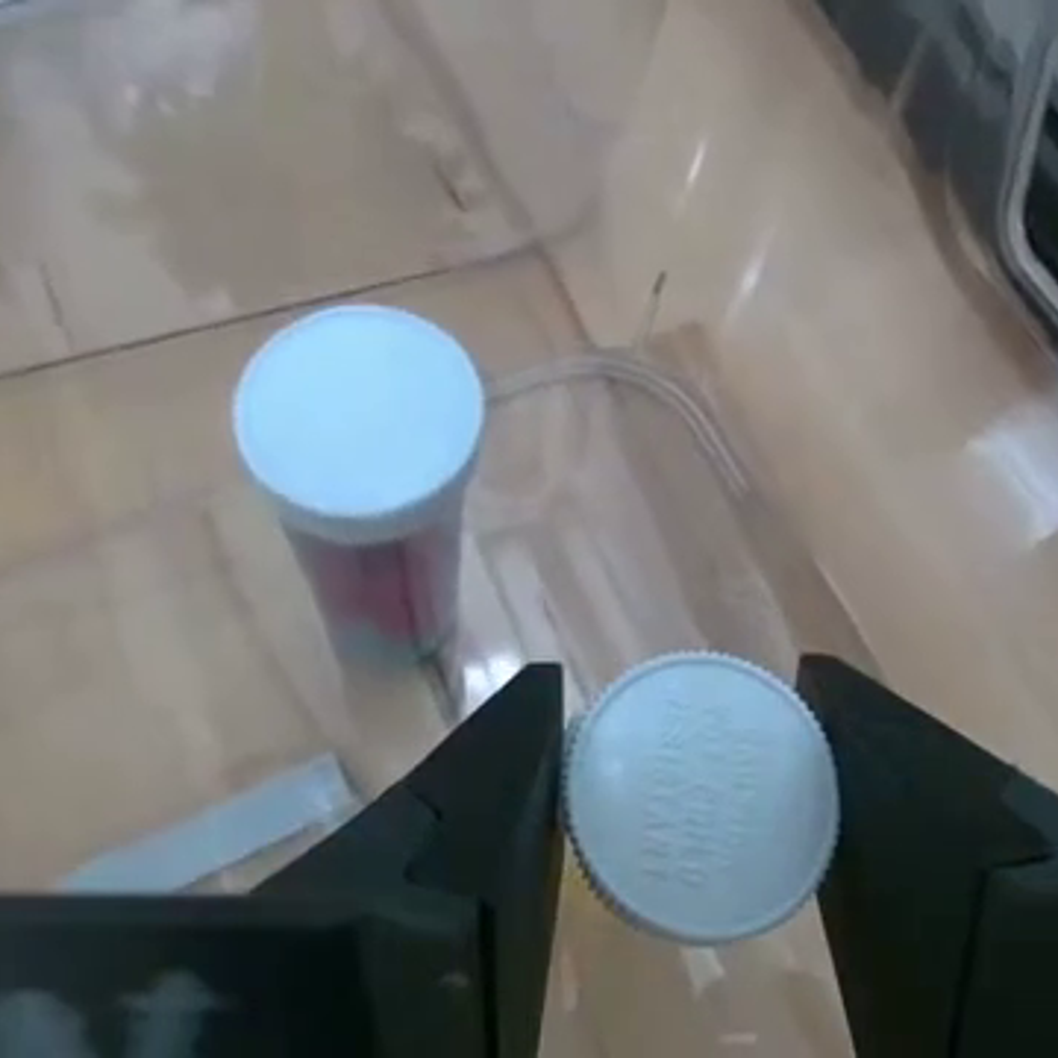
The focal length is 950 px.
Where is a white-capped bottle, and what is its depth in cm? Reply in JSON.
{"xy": [697, 792], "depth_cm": 8.4}
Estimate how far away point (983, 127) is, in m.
0.23
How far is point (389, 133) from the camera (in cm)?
20.9
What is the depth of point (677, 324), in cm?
19.8
